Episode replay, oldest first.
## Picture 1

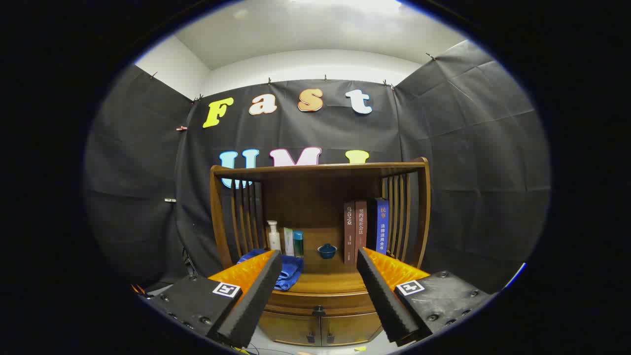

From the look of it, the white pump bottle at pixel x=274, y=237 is 23 in from the camera.
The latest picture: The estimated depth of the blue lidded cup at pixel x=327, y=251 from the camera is 22 in.
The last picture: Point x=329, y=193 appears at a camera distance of 27 in.
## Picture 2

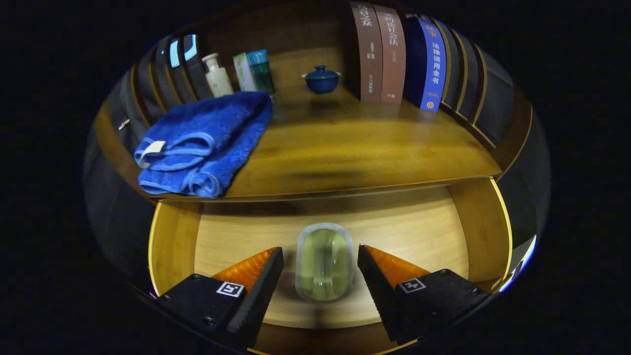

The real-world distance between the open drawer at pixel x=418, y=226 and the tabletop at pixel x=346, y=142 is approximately 7 in.
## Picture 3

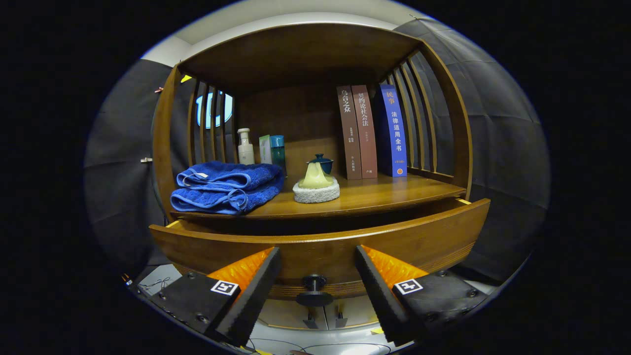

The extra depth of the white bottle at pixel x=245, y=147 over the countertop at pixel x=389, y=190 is 6 in.
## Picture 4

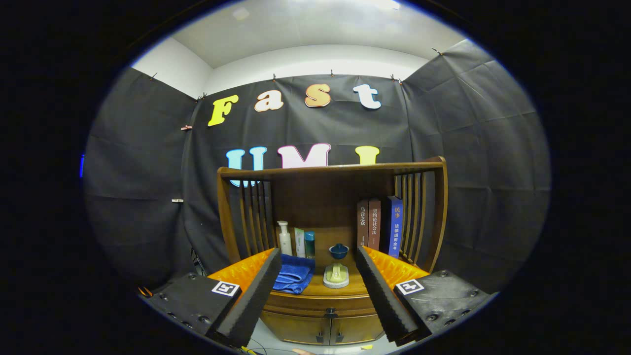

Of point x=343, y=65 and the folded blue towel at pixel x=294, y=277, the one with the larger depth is point x=343, y=65.
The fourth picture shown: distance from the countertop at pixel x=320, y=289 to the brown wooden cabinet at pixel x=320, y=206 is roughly 15 in
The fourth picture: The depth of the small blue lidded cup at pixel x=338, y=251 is 22 in.
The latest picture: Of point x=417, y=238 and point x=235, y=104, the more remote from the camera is point x=235, y=104.
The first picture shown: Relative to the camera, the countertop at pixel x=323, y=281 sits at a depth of 16 in.
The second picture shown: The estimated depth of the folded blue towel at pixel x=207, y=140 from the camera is 4 in.
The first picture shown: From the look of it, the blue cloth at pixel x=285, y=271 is 15 in from the camera.
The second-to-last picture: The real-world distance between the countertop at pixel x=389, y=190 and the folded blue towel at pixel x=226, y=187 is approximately 10 in.
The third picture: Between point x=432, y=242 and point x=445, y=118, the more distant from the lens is point x=445, y=118.
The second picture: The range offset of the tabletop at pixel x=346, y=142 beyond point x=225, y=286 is 4 in.
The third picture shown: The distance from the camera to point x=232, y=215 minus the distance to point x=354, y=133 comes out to -6 in.
